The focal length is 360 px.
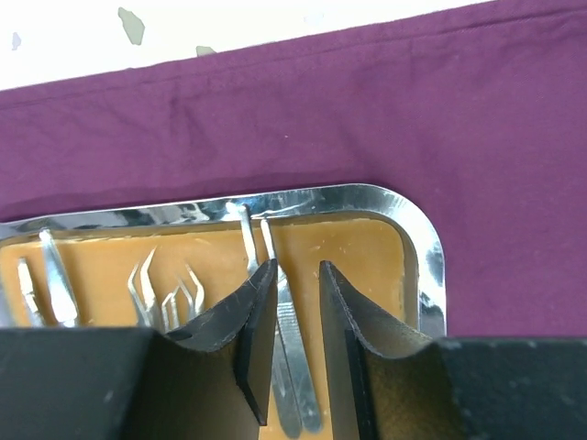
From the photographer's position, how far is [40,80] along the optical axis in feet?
0.574

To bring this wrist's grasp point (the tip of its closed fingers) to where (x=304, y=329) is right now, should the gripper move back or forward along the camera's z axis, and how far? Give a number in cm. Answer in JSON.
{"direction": "forward", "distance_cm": 3.6}

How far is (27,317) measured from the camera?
20.2 centimetres

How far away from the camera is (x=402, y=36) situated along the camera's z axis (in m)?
0.148

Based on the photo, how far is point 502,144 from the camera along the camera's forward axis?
0.502 ft

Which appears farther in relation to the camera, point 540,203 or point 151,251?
point 151,251

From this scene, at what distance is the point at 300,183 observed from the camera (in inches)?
6.67

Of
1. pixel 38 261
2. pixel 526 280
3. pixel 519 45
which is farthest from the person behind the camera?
pixel 38 261

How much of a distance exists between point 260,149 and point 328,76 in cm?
4.4

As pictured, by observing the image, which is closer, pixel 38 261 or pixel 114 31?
pixel 114 31

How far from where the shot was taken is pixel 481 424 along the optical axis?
2.9 centimetres

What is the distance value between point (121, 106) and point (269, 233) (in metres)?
0.094

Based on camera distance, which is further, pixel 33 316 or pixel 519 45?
pixel 33 316

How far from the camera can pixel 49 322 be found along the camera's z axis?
0.200m

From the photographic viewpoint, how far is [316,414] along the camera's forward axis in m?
0.193

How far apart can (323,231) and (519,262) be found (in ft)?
0.299

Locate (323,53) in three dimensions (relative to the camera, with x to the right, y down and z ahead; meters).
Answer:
(0.010, -0.074, 0.154)

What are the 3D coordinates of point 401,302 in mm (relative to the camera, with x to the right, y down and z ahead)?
(49, 37, 175)

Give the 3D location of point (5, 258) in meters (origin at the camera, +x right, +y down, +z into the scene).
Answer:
(-0.163, 0.018, 0.197)

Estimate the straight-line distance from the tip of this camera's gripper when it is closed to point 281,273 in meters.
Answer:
0.027

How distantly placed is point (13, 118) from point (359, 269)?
189mm

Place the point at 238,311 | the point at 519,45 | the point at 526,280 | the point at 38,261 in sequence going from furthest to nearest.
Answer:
the point at 38,261
the point at 526,280
the point at 519,45
the point at 238,311

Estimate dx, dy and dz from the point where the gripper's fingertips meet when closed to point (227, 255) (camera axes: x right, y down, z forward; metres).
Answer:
(-0.035, -0.003, 0.031)

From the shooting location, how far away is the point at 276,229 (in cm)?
17.4

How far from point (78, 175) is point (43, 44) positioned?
0.207ft

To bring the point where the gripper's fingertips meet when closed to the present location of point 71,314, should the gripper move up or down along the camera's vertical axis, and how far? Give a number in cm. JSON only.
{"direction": "down", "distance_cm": 3.0}
